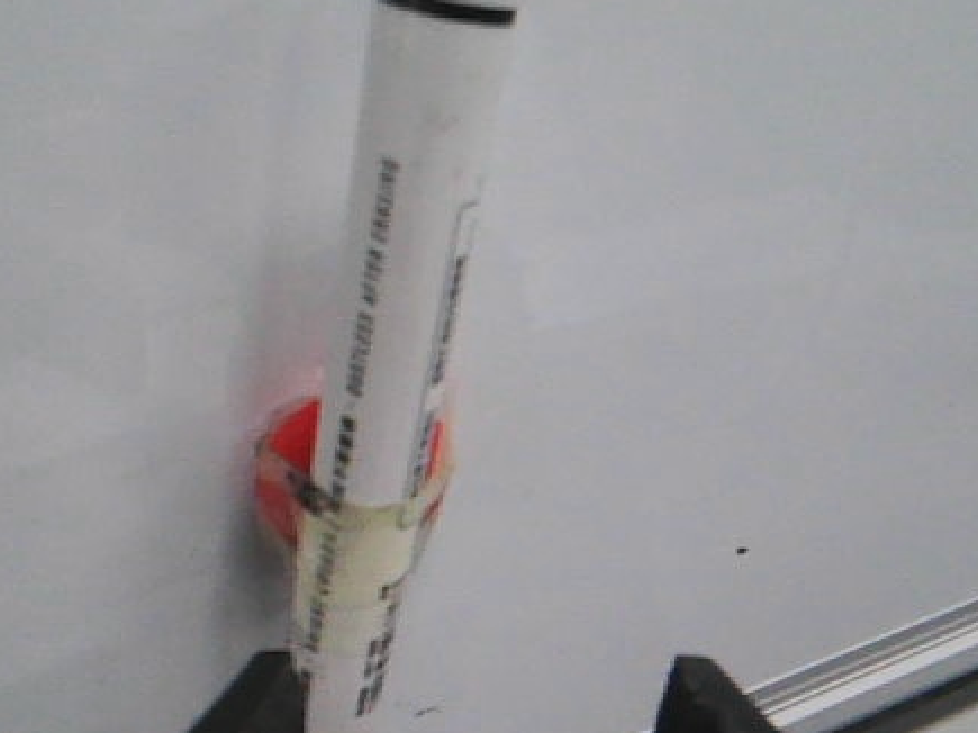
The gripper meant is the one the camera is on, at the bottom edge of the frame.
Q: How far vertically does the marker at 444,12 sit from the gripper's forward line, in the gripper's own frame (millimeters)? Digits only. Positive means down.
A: -71
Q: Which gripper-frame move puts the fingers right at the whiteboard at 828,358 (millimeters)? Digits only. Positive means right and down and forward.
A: [65, -11, 95]
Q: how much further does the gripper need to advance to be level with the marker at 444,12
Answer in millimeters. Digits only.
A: 22
